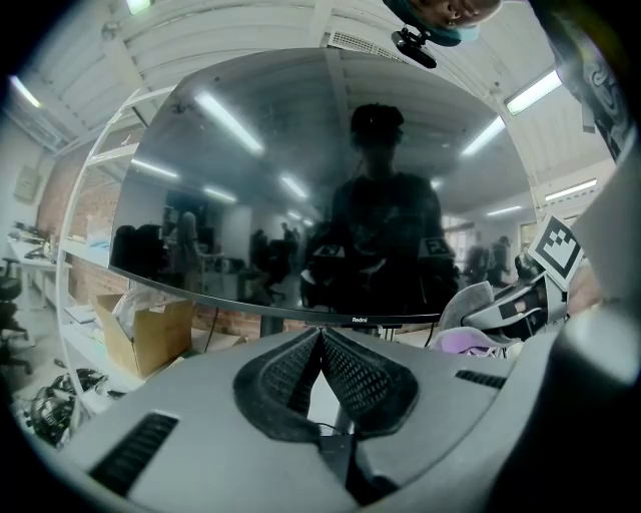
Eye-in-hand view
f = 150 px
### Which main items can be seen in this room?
A large screen, cardboard box, white shelving, ceiling lights, black-and-white square marker

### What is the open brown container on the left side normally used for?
Storing or shipping items

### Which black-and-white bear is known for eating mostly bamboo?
Giant panda

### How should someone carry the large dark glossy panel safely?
With two hands, by its edges, without pressing the front

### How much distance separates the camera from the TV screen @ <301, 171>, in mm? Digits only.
223

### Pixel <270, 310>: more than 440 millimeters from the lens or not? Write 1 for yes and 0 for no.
0

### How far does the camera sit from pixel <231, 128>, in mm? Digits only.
228

